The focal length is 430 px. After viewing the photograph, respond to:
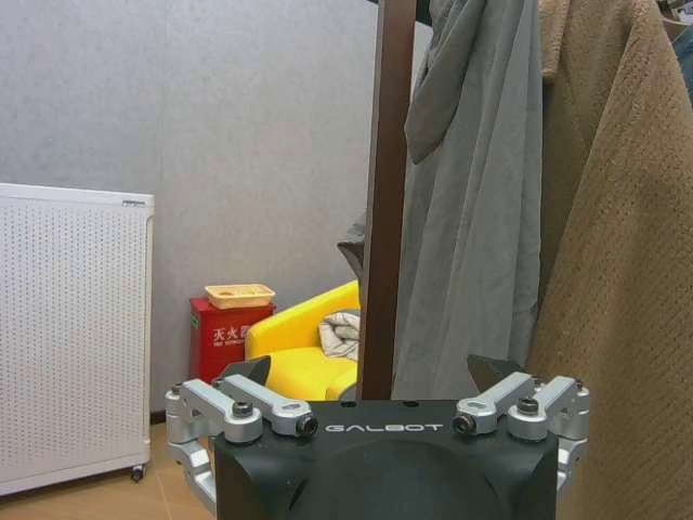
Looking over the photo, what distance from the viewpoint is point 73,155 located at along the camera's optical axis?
1503 mm

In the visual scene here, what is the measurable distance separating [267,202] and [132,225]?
2.296 ft

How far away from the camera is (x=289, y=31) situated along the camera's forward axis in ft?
6.076

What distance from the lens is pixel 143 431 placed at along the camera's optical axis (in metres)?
1.436

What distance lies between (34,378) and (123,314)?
11.60 inches

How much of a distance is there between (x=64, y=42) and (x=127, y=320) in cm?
97.5

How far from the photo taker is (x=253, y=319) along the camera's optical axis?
1753mm

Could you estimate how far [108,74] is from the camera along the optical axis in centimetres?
152.5

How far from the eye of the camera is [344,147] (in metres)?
2.045

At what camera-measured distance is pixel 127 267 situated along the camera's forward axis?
133.0 cm

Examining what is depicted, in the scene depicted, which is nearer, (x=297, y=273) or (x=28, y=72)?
(x=28, y=72)

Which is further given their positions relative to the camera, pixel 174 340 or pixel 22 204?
pixel 174 340

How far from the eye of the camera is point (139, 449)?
1.448m

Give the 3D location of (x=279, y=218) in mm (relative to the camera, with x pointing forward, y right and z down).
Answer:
(1970, -314, -220)

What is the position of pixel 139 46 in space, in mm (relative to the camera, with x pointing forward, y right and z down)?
(1560, -770, -811)

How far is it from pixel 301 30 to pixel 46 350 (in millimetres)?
1586

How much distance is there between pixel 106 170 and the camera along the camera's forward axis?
1.563 metres

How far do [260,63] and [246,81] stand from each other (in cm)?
10.4

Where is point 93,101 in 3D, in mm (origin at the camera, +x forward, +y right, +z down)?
(1513, -908, -589)

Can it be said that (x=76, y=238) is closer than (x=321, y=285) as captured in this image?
Yes

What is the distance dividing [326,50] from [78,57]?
99.5 centimetres
